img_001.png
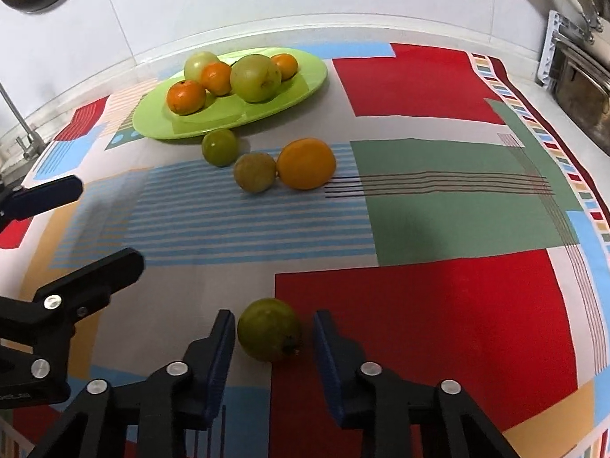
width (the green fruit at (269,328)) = 2.8 cm
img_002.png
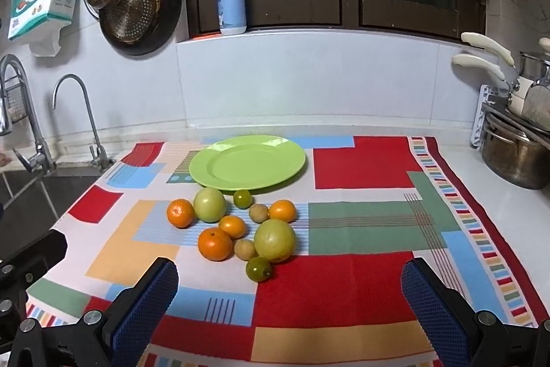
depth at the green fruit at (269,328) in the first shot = 10.7 cm
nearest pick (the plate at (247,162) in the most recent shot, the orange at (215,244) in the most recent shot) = the orange
